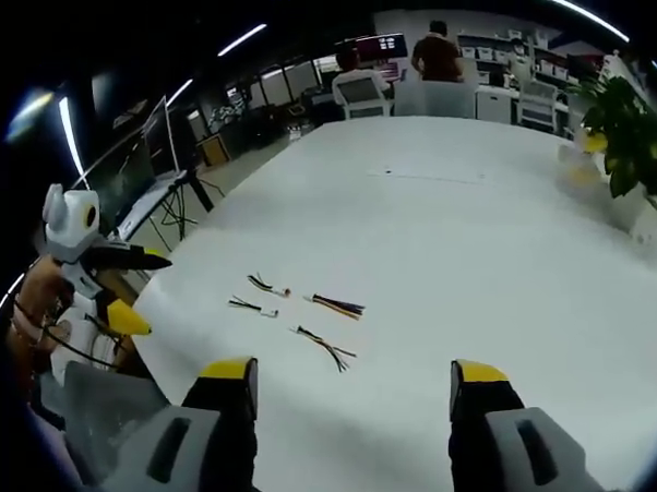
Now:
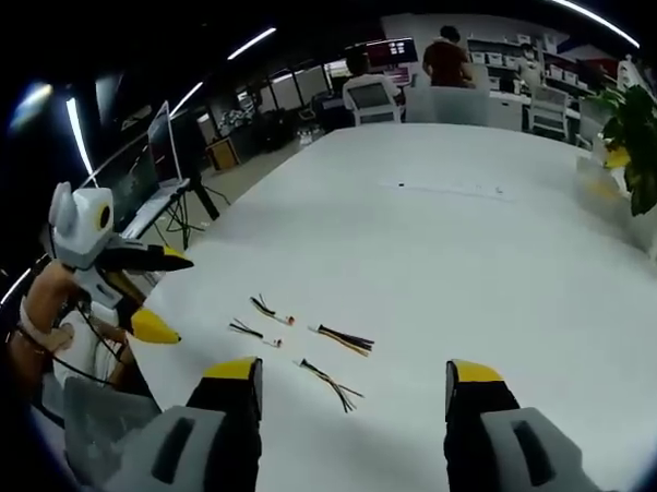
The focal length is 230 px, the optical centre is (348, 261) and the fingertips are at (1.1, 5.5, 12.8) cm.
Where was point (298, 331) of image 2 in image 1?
[294, 301]
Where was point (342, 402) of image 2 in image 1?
[336, 362]
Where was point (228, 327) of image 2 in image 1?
[227, 304]
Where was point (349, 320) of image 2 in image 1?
[344, 290]
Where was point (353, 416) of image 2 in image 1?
[346, 375]
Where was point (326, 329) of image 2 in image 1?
[320, 298]
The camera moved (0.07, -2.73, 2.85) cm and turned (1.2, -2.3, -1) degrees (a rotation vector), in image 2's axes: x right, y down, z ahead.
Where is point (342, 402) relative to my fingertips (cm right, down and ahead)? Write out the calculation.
Same point in image 1: (336, 362)
Lens distortion: too large to triangulate
Estimated depth: about 20.0 cm
Right of the camera: about -0.6 cm
Down from the camera: about 14.2 cm
From the fingertips = (right, down, depth) - fingertips = (-0.6, 14.2, 20.0) - (1.1, 5.5, 12.8) = (-1.7, 8.7, 7.2) cm
Between the fingers? no
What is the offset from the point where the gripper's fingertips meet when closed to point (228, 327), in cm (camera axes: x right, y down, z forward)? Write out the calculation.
Same point in image 1: (227, 304)
Lens distortion: too large to triangulate
Estimated depth: about 30.0 cm
Right of the camera: about -17.9 cm
Down from the camera: about 10.0 cm
From the fingertips = (right, down, depth) - fingertips = (-17.9, 10.0, 30.0) - (1.1, 5.5, 12.8) = (-19.0, 4.5, 17.2) cm
Between the fingers? no
